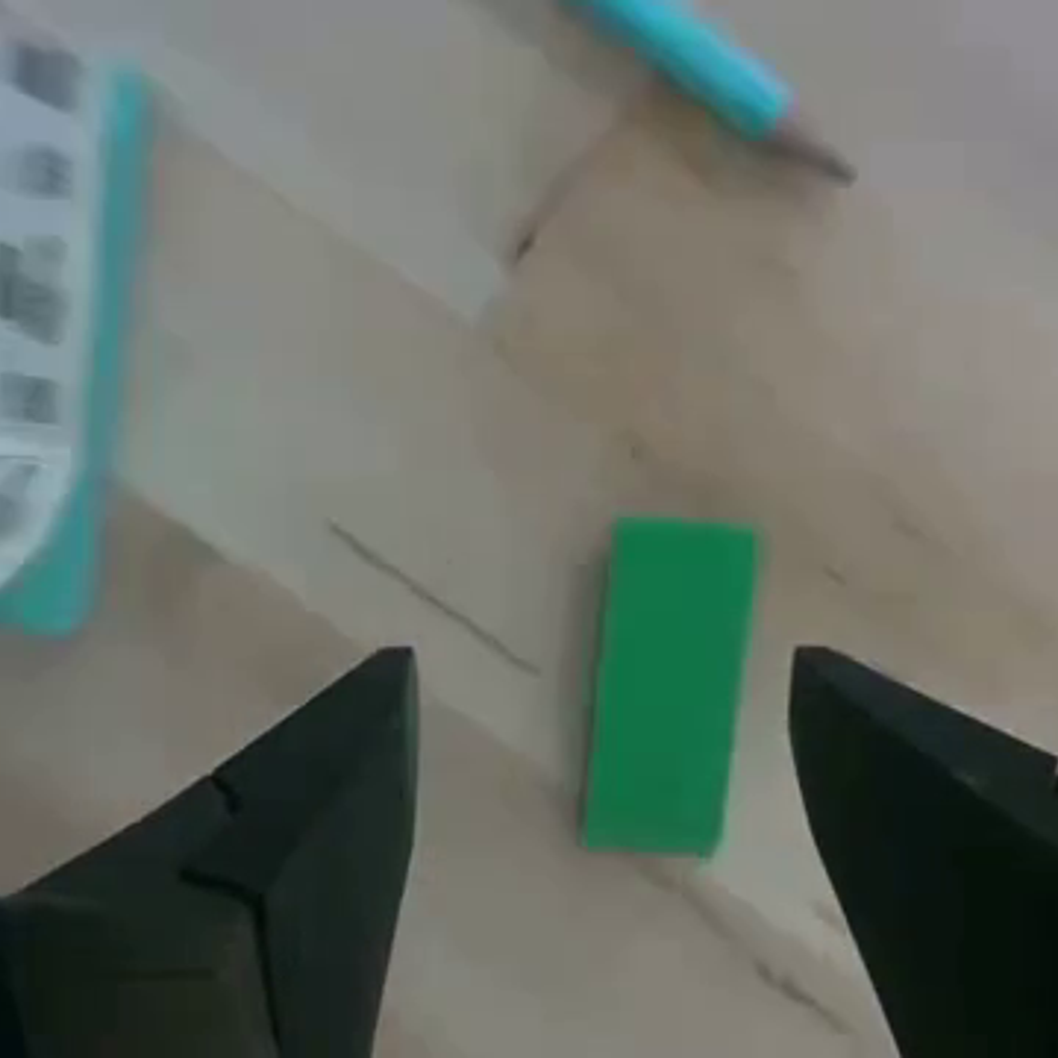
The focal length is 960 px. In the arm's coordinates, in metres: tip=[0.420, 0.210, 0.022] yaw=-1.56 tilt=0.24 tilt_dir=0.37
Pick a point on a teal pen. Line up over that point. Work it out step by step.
Teal pen: pixel (739, 86)
Spot straight below the gripper: (631, 642)
Offset right in the picture ~ 0.012 m
Offset up in the picture ~ 0.071 m
Picture right, in the arm's axes = (cos(yaw), sin(yaw)) = (cos(-1.56), sin(-1.56)) = (0.011, -1.000)
Picture up, in the arm's axes = (-sin(yaw), cos(yaw)) = (1.000, 0.011)
Move = offset right * picture right + offset up * picture up = 0.012 * (0.011, -1.000) + 0.071 * (1.000, 0.011) = (0.071, -0.011) m
Target = tip + move = (0.420, 0.210) + (0.071, -0.011) = (0.491, 0.199) m
Length of the move = sqrt(0.071**2 + (-0.011)**2) = 0.072 m
Lined up to begin with (within 0.02 m)? 0.072 >= 0.02, so no
